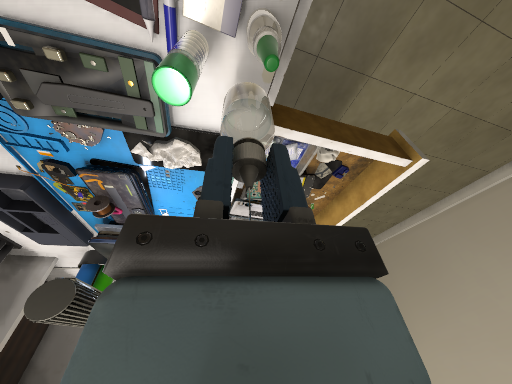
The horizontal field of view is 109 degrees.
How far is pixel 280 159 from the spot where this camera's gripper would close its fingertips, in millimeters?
30

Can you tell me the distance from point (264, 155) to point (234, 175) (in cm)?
2.5

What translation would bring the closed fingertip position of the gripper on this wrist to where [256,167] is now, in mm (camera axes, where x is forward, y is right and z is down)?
(-11, 6, 6)

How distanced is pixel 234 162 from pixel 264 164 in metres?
0.019

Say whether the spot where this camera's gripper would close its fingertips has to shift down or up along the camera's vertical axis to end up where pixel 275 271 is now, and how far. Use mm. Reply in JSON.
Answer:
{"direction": "down", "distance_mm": 48}

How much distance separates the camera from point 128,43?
17.1 cm

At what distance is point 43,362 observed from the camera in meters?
0.740

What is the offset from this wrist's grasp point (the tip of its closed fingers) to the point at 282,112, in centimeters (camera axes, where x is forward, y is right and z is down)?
(18.5, 5.1, -11.6)

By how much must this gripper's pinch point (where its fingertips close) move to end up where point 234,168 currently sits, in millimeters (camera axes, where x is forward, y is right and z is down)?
(-11, -9, 6)

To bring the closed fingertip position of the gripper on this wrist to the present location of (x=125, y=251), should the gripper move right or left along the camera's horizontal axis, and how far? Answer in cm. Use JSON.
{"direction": "left", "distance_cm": 3.4}

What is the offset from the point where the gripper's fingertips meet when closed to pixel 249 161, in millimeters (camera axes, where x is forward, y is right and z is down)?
(-15, 1, 2)

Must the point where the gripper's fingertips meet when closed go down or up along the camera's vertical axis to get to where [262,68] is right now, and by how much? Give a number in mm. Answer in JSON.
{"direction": "up", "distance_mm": 109}

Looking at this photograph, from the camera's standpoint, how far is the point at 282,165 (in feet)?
0.341

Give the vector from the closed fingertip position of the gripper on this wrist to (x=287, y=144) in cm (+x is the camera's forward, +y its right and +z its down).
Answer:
(20.7, 6.4, -6.6)

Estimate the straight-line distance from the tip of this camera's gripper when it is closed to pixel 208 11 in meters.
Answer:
0.121

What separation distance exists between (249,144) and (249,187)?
1.17 inches

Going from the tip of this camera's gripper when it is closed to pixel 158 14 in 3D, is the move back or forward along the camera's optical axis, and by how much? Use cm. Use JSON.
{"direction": "forward", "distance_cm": 2.6}

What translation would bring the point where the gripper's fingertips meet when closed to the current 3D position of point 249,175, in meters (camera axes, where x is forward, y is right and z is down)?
(-0.015, 0.001, 0.011)

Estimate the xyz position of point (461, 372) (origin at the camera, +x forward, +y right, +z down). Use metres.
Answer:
(1.520, 1.721, 1.511)

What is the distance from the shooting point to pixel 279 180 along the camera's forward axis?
0.317ft
